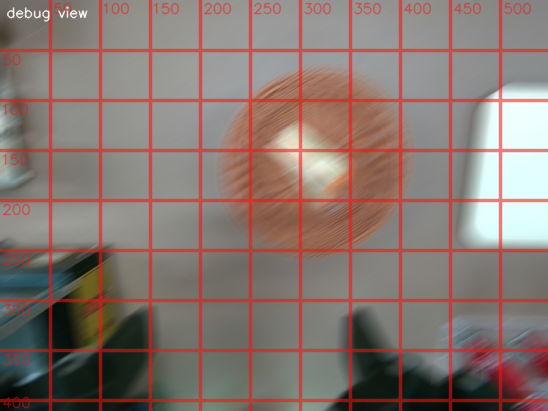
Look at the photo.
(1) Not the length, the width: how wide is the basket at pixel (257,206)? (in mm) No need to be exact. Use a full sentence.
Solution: The true width of the basket at pixel (257,206) is 288 mm.
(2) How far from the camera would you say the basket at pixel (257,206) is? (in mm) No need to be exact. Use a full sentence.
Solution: The estimated depth of the basket at pixel (257,206) from the camera is 573 mm.
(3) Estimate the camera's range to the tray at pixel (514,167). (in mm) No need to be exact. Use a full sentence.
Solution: The estimated depth of the tray at pixel (514,167) from the camera is 566 mm.
